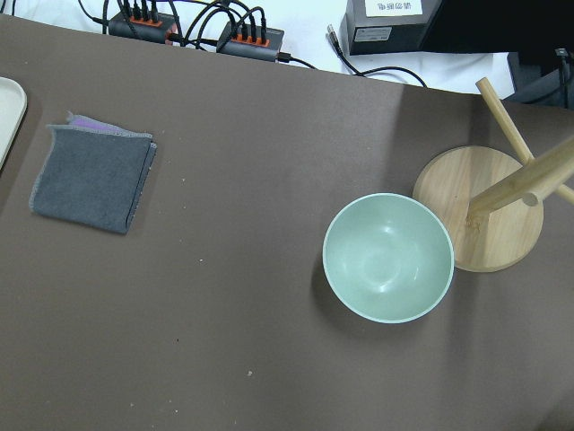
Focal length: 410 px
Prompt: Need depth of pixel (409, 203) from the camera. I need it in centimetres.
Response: 44.0 centimetres

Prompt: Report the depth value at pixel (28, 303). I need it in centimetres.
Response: 47.8 centimetres

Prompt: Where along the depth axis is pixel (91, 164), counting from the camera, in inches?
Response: 19.8 inches

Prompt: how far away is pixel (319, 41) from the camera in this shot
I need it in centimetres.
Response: 66.0 centimetres

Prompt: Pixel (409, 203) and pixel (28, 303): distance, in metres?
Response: 0.446 metres

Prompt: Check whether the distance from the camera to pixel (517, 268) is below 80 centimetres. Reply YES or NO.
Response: YES

